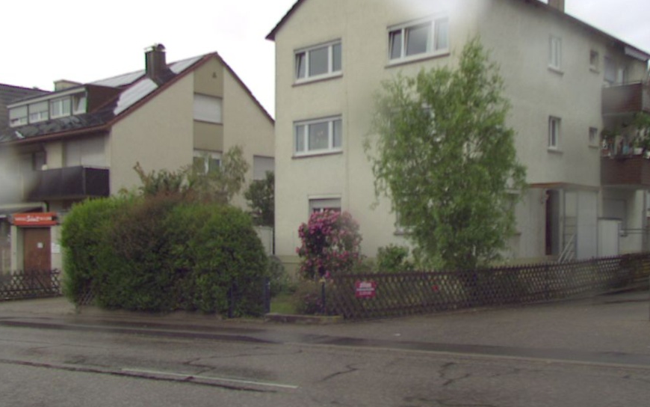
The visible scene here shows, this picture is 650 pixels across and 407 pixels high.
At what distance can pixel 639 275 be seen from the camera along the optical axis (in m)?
24.7

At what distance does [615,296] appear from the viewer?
72.4 feet

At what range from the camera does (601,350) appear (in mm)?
10181

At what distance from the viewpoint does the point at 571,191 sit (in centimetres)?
2696

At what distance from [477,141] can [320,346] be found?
811 centimetres

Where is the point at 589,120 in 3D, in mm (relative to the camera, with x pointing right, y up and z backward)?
(10018, 3057, -28762)

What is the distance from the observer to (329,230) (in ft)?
79.2

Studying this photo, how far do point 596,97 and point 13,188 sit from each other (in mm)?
27196

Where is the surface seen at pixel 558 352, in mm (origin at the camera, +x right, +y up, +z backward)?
(3210, -1989, -10268)

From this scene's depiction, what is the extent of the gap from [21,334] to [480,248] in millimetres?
10762

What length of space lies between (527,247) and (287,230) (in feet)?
29.2

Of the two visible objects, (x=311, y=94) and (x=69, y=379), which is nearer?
(x=69, y=379)

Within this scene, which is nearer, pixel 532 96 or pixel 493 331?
pixel 493 331

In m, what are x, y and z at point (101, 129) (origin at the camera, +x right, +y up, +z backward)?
(-9.58, 3.06, -31.80)

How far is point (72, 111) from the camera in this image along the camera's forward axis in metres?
36.5

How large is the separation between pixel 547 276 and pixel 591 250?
6.25 meters

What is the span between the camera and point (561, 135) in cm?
2702

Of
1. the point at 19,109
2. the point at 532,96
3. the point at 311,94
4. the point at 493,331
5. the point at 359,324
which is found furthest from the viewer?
the point at 19,109

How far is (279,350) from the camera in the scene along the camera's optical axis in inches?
445

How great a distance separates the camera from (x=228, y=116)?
37236 mm

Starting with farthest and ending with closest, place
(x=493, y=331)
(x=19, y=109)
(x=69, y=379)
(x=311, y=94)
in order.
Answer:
(x=19, y=109) > (x=311, y=94) > (x=69, y=379) > (x=493, y=331)

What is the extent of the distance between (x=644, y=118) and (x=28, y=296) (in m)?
23.1

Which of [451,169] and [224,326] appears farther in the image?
[451,169]
